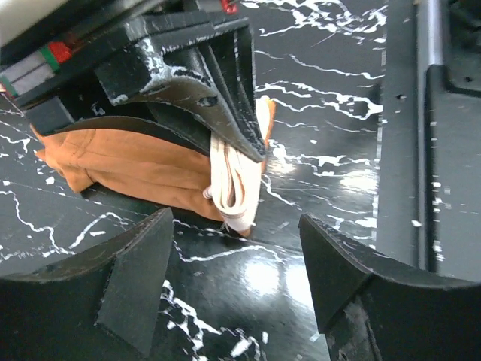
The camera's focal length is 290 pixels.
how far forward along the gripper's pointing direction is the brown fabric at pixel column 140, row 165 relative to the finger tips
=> In the gripper's forward direction, the gap from the tips to the brown fabric at pixel column 140, row 165 measures 7.0 cm.
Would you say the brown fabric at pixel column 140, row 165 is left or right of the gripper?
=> With the gripper as reference, the brown fabric at pixel column 140, row 165 sits to the left.
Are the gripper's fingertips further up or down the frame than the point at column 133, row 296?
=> In the frame, the gripper's fingertips appear further up.
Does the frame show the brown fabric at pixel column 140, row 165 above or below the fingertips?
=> In the frame, the brown fabric at pixel column 140, row 165 is above the fingertips.
